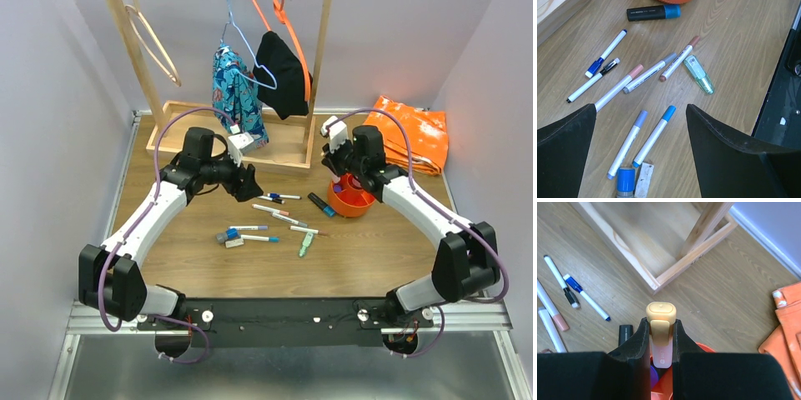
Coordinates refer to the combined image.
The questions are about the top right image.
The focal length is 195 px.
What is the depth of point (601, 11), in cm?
36.4
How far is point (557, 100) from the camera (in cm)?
31.8
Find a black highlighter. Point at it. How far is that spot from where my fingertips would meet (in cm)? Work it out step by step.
Where the fingertips would meet: at (640, 108), depth ≈ 14.9 cm
Black highlighter: at (653, 12), depth ≈ 37.2 cm
Ahead = object depth - fingertip depth = 37.2 - 14.9 = 22.3 cm
Right of the fingertips ≈ 1.5 cm
Down from the fingertips ≈ -15.5 cm
Total distance = √(ahead² + right² + down²) = √(22.3² + 1.5² + (-15.5)²) = 27.2 cm
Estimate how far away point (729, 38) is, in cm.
42.3
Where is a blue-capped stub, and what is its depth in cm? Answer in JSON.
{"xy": [623, 180], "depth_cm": 29.5}
